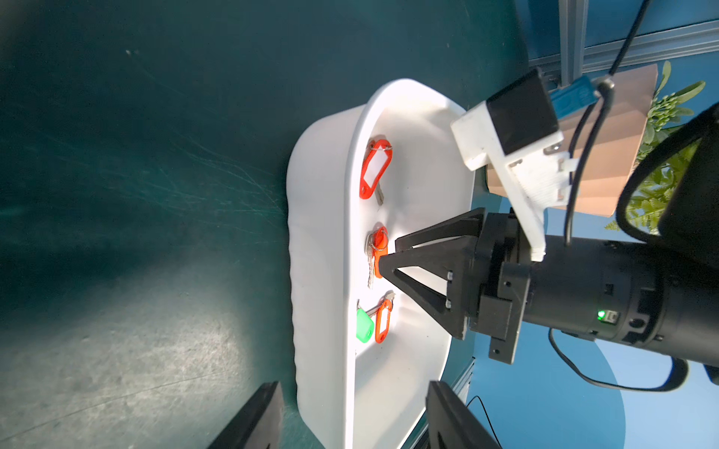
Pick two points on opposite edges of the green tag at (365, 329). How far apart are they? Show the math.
Physical size ≈ 2.9 cm
Edges: (365, 312), (365, 342)
Size in pixels = 342 − 312 = 30 px
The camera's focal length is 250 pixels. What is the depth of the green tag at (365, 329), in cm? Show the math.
Distance = focal length × physical size / size in pixels = 250 × 2.9 / 30 = 24.2 cm
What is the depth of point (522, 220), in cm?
13.8
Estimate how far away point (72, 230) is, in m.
0.091
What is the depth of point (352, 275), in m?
0.108
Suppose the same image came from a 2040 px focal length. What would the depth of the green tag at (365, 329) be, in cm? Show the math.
Distance = focal length × physical size / size in pixels = 2040 × 2.9 / 30 = 197.2 cm
